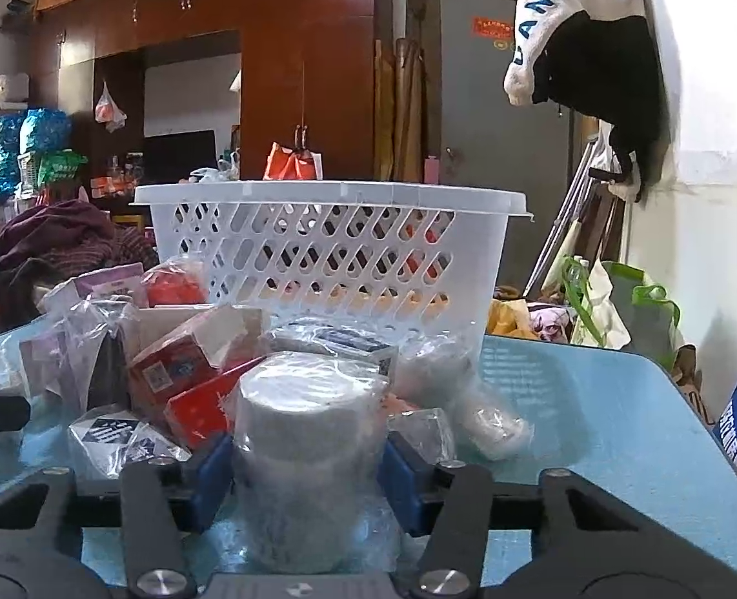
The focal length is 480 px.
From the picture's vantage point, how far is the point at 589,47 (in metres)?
1.116

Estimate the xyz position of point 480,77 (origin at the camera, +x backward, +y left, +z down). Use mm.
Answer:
(-2521, -672, -1273)

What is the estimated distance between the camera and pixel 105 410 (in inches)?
7.13

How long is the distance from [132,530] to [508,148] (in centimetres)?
281.9

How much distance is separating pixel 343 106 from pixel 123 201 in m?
1.569

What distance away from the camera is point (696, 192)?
0.941m

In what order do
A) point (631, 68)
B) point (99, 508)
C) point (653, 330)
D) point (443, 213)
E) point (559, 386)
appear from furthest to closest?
point (631, 68)
point (653, 330)
point (559, 386)
point (443, 213)
point (99, 508)

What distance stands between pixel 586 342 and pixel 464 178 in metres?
1.995

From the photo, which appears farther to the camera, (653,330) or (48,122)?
(48,122)

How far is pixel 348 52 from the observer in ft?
7.702

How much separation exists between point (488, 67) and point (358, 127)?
867mm

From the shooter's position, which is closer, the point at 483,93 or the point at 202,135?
the point at 483,93

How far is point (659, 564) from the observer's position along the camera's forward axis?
53 millimetres

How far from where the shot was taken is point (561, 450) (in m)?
0.238

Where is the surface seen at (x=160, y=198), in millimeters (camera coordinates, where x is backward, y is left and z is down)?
(-314, 146, -74)

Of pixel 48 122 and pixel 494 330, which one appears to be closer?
pixel 494 330

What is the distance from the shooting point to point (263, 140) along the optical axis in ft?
8.388

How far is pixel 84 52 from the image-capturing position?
2.671 meters

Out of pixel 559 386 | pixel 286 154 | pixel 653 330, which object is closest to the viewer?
pixel 559 386

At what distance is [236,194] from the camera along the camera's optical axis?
29.7cm

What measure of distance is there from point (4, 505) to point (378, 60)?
2.702m

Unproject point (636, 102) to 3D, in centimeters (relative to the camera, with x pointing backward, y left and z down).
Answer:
(-112.0, -76.4, -55.5)

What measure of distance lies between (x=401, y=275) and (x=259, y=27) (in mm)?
2677
